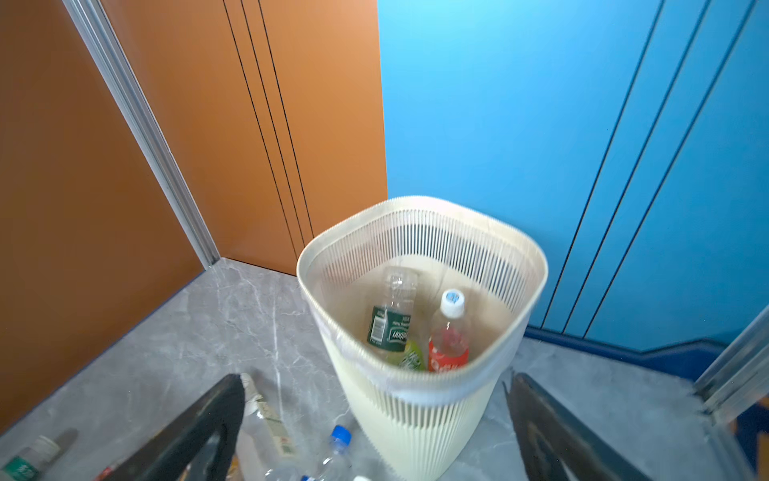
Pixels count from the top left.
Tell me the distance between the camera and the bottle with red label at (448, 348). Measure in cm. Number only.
39.1
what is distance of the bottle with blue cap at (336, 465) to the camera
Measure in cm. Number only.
41.0
